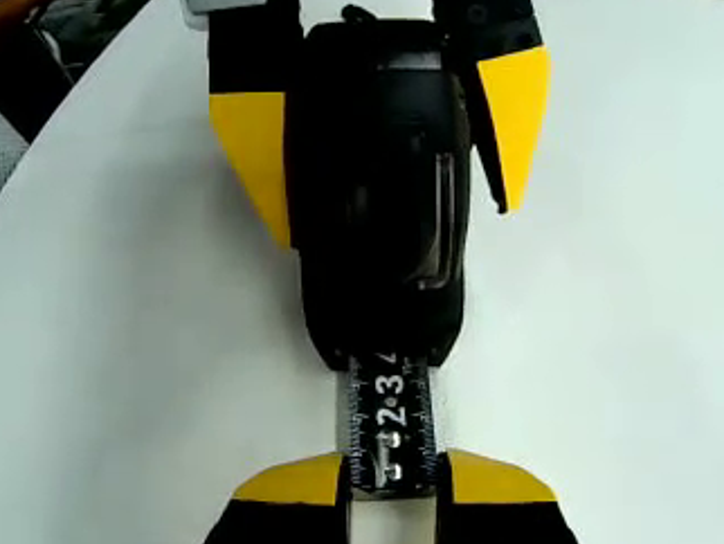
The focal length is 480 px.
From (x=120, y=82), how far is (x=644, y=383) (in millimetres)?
348

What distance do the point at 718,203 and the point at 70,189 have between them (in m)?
0.341

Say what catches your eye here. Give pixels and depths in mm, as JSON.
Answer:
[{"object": "blade", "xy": [392, 410], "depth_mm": 136}]

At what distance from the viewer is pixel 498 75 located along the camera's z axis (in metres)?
0.124

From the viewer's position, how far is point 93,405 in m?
0.153

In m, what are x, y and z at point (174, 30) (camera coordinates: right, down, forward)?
(-0.156, -0.190, 0.327)

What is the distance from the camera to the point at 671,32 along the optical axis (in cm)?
30.2

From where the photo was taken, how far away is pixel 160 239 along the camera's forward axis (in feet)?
0.647

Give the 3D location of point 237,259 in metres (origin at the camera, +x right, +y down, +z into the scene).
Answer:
(-0.051, -0.004, 0.189)

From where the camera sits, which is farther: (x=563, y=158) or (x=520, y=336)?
(x=563, y=158)

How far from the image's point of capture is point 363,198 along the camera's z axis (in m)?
0.117

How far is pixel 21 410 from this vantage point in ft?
0.492

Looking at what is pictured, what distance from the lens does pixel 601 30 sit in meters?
0.297

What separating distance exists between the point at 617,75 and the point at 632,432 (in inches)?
9.20

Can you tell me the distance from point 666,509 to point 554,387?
0.061m

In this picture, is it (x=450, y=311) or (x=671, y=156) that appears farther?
(x=671, y=156)

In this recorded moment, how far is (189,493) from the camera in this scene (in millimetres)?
135

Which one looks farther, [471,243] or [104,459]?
[471,243]
